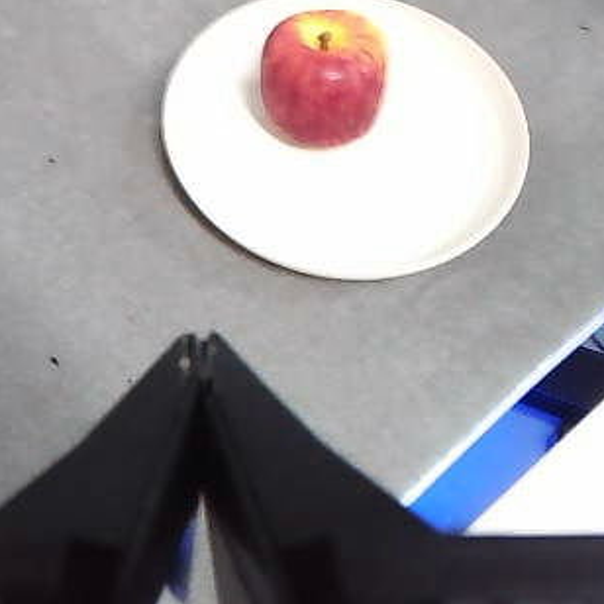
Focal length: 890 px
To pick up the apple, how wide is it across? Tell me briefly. About 6.5 centimetres, judging by the image.
